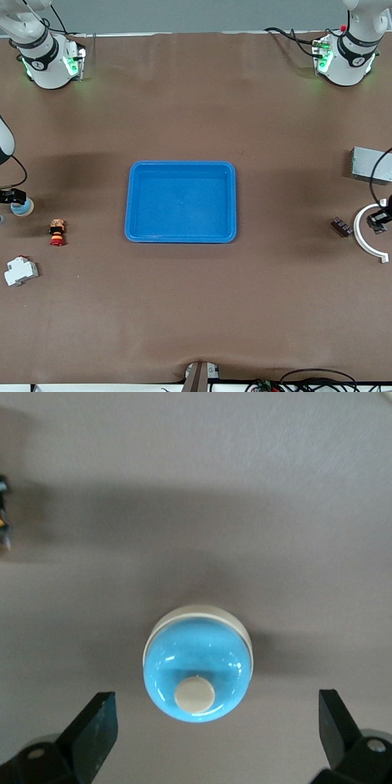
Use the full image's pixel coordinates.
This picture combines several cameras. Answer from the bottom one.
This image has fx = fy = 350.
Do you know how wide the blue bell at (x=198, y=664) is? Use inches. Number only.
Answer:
2.3
